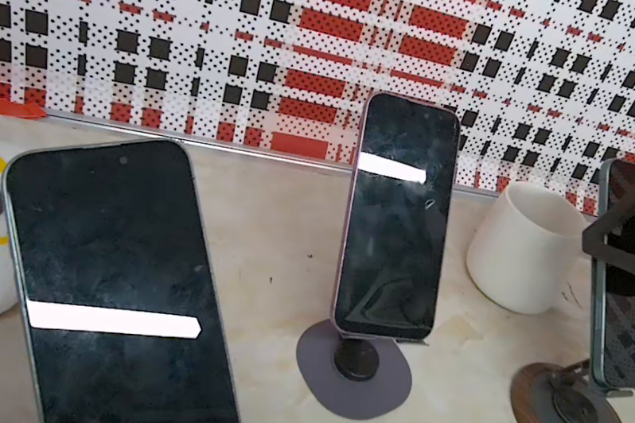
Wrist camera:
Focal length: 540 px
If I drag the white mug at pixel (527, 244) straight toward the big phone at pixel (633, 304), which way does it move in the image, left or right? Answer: right
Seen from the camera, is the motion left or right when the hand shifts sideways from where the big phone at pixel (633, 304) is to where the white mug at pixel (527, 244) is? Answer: left
